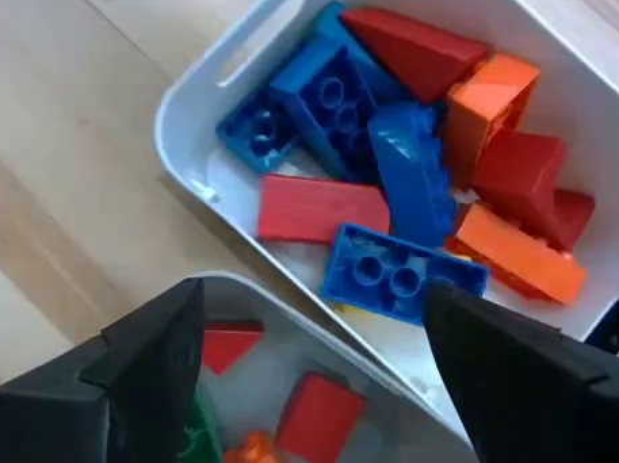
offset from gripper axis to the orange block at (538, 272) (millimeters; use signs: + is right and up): [110, -38]
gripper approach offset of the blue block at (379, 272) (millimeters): 68
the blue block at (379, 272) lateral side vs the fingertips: right
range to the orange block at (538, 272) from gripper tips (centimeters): 15
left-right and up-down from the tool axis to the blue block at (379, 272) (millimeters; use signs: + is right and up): [32, -28]
